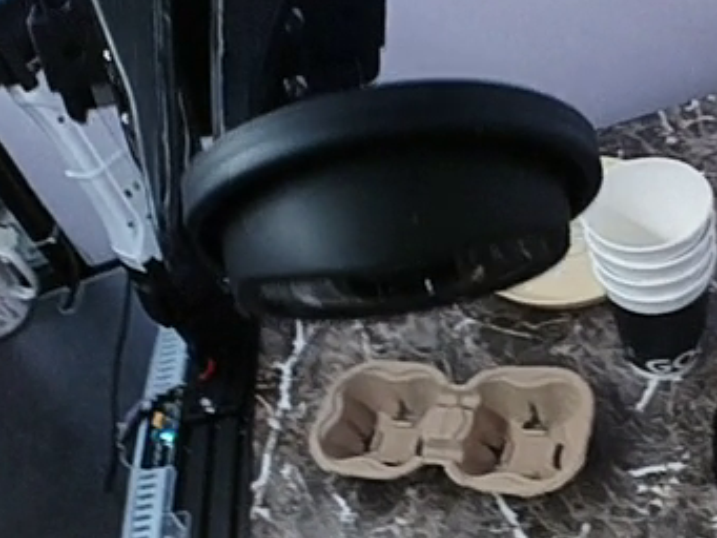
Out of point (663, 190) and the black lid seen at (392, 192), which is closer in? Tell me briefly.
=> I'd say the black lid seen at (392, 192).
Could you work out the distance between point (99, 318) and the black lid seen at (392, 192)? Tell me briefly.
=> 0.81 m
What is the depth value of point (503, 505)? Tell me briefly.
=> Somewhere near 0.49 m.
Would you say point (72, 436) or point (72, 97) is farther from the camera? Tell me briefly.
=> Point (72, 436) is the more distant one.
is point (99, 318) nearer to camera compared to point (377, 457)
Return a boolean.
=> false
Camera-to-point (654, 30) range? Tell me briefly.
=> Maybe 0.73 m.
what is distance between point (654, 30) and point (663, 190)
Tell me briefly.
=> They're about 0.39 m apart.
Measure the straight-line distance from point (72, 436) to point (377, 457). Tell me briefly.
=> Looks like 0.35 m.
